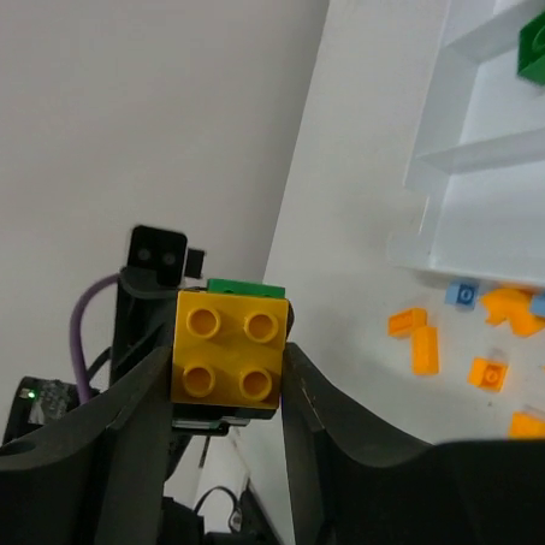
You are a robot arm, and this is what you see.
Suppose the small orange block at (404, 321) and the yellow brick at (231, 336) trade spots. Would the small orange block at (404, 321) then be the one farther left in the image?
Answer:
Yes
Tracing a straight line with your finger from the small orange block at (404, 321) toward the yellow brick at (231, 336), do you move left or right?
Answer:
Left
